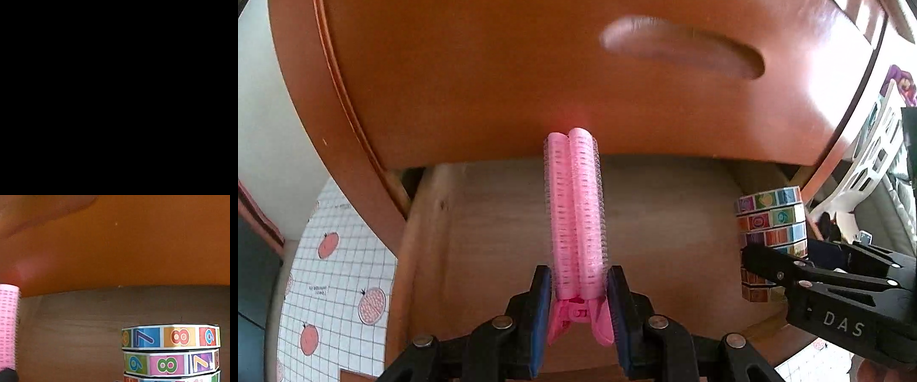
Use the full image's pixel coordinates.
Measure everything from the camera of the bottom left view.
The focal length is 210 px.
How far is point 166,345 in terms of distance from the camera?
0.268 feet

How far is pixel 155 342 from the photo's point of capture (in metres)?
0.084

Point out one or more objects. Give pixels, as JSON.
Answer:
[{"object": "pink clip", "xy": [5, 338]}]

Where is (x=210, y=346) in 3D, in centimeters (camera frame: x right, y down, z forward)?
(4.3, 2.6, 8.3)

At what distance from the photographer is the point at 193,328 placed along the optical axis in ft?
0.269

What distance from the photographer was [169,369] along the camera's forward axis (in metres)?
0.080

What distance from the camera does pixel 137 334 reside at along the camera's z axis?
90 mm

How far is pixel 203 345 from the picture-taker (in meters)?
0.081

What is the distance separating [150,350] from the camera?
8.4 cm

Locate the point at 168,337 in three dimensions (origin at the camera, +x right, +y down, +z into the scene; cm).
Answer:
(2.2, 2.0, 8.2)

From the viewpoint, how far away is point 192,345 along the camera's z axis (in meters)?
0.080
